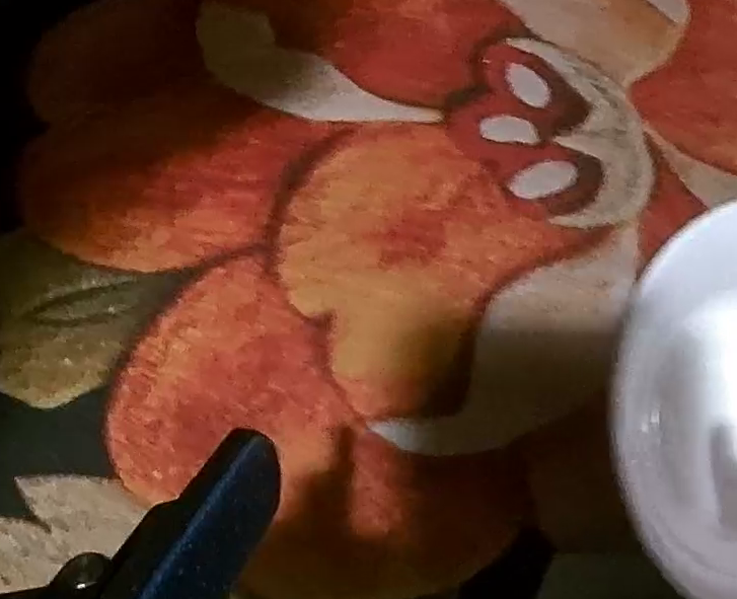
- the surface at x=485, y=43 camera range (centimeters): 21
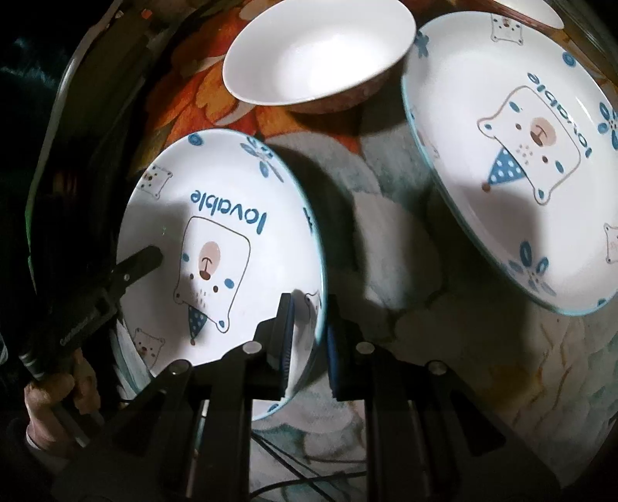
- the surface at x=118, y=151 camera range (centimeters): 25
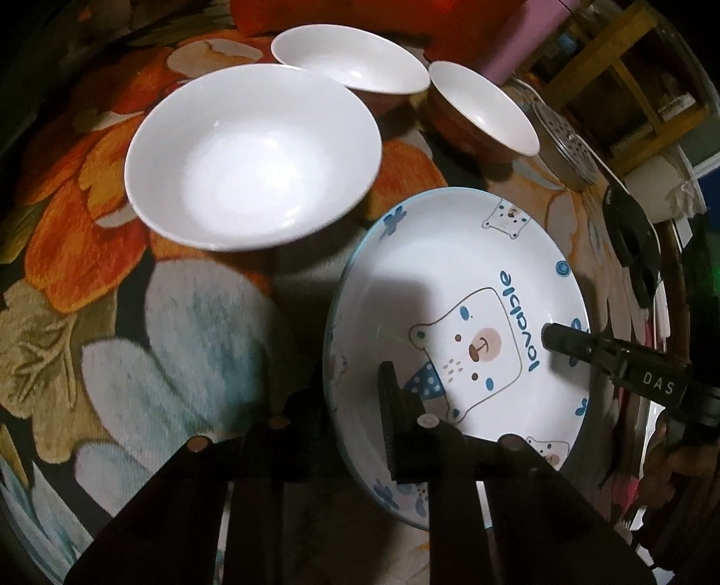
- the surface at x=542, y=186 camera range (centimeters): 23
